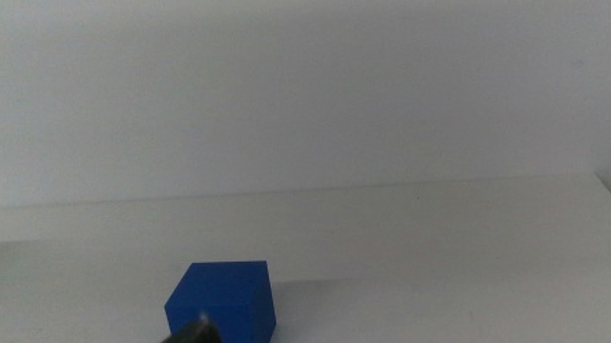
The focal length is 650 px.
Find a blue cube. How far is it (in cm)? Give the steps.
Location: (222, 313)
Opposite edges: (166, 318), (275, 315)
Apparent size = sqrt((275 - 166)^2 + (318 - 315)^2) = 109 px
Real size ≈ 7.1 cm
Distance from the camera = focal length * real size / apparent size = 650 * 7.1 / 109 = 42.3 cm
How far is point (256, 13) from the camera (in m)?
0.594
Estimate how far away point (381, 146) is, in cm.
65.2
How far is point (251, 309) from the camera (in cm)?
38.8
